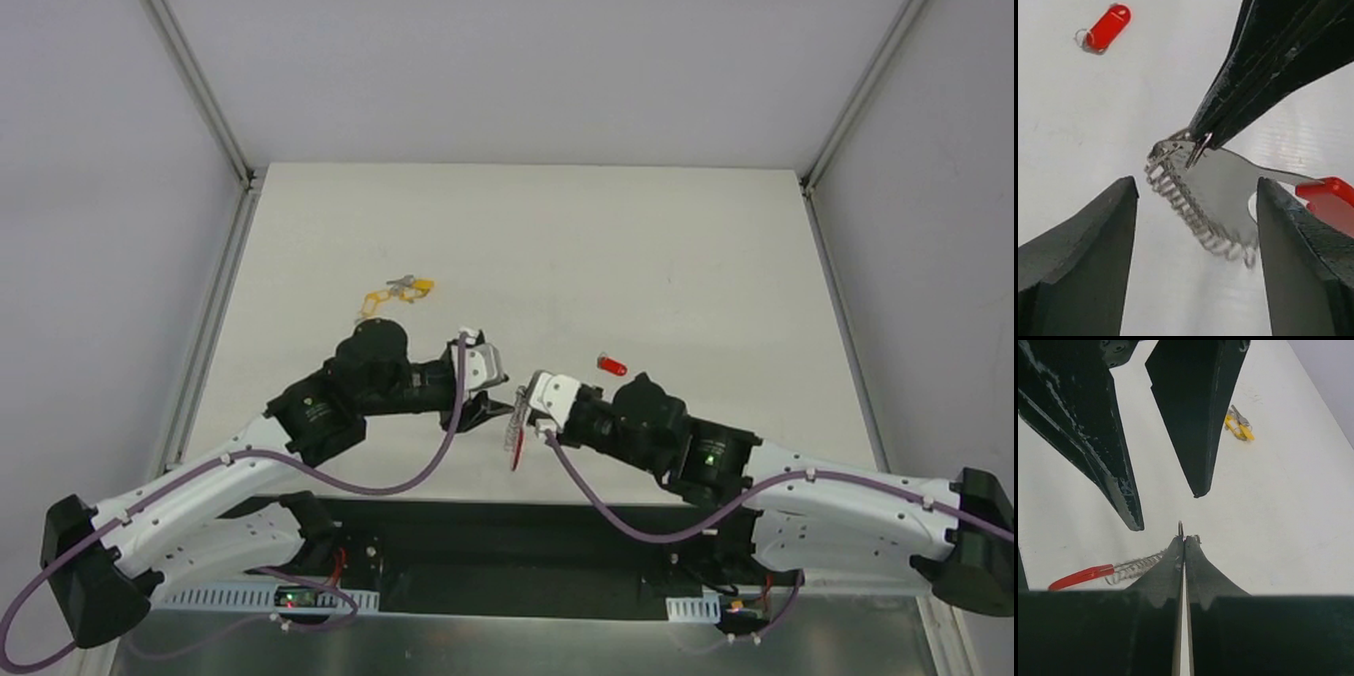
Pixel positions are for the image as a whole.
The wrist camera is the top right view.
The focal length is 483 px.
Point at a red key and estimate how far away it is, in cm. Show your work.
Position in the image: (1108, 26)
Edge pixels: (1089, 49), (1127, 6)
Apparent size = √((1127 − 1089)² + (49 − 6)²) = 57 px
True size ≈ 5.1 cm
Distance from the camera = focal length × true size / apparent size = 483 × 5.1 / 57 = 43.2 cm
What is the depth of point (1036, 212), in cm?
37.1
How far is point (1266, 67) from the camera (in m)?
0.133
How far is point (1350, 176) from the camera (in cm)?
34.9
